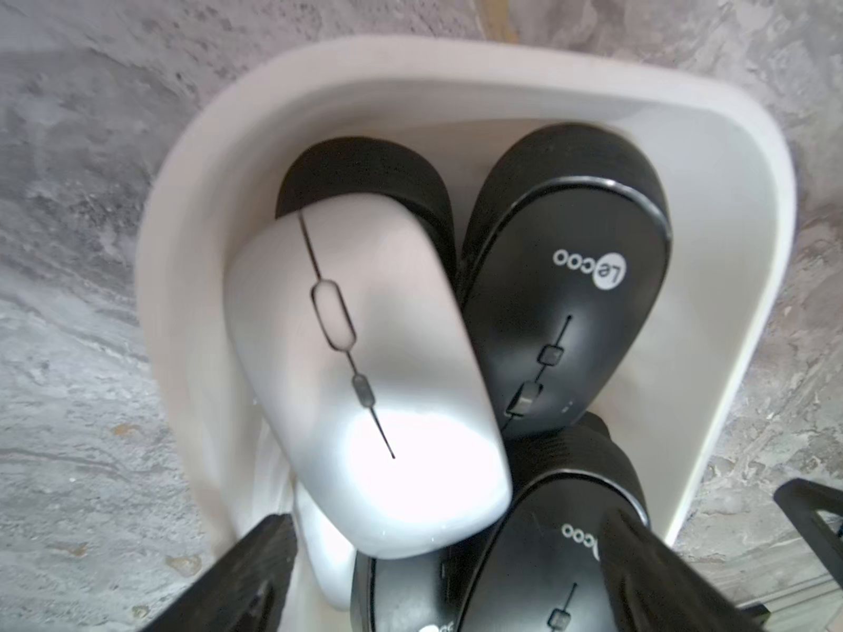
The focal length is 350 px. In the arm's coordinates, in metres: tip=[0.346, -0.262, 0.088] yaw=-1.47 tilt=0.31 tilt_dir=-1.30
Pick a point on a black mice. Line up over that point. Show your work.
Black mice: pixel (567, 274)
Spot straight below the gripper: (446, 523)
Error right in the image ~ 0.038 m
Error up in the image ~ 0.058 m
Image right, in the arm's axes = (cos(yaw), sin(yaw)) = (cos(-1.47), sin(-1.47)) = (0.101, -0.995)
Image up, in the arm's axes = (-sin(yaw), cos(yaw)) = (0.995, 0.101)
Move = error right * image right + error up * image up = 0.038 * (0.101, -0.995) + 0.058 * (0.995, 0.101) = (0.062, -0.032) m
New position = tip + move = (0.346, -0.262) + (0.062, -0.032) = (0.408, -0.294) m
Distance to move = sqrt(0.062**2 + (-0.032)**2) = 0.070 m
Lined up before moving (within 0.02 m)? 0.070 >= 0.02, so no
